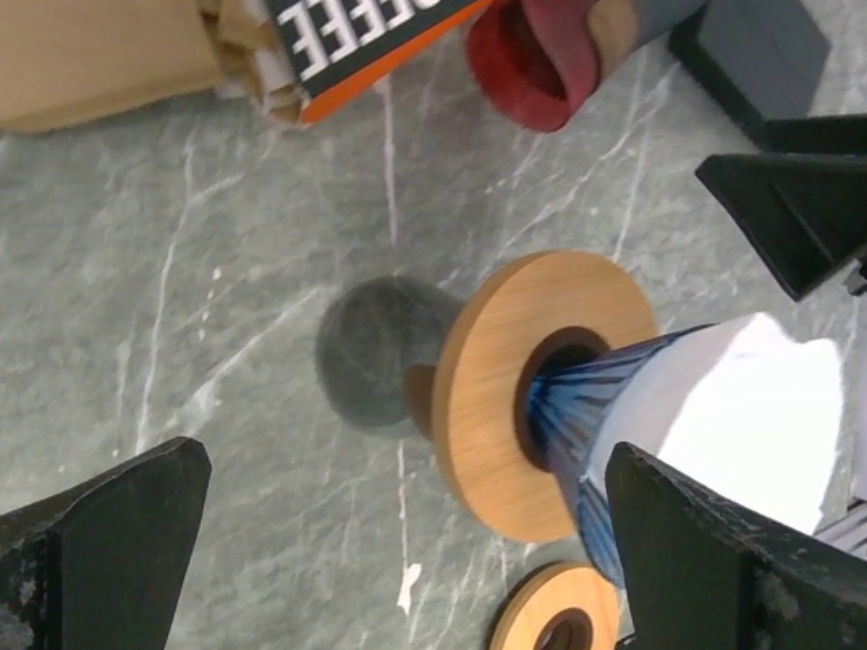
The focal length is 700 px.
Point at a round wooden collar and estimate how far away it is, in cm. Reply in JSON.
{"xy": [560, 295], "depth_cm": 27.2}
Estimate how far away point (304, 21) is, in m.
0.286
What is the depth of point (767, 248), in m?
0.320
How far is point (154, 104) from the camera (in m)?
0.307
